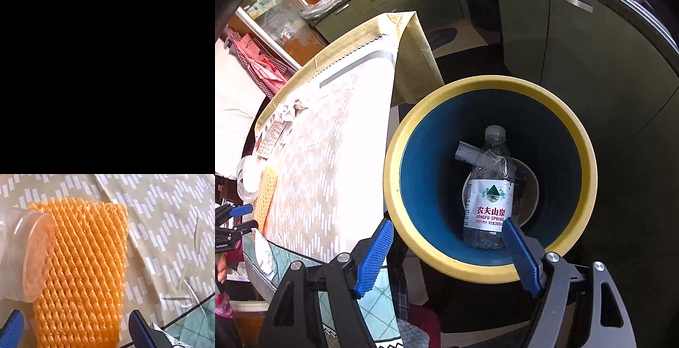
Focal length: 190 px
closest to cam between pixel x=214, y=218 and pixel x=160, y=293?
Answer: pixel x=160, y=293
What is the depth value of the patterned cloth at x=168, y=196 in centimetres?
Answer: 19.0
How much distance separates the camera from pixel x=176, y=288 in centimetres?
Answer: 16.9
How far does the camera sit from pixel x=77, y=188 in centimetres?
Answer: 16.9
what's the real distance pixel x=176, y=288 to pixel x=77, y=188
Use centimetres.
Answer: 13.5
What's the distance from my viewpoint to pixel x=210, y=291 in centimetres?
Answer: 17.8
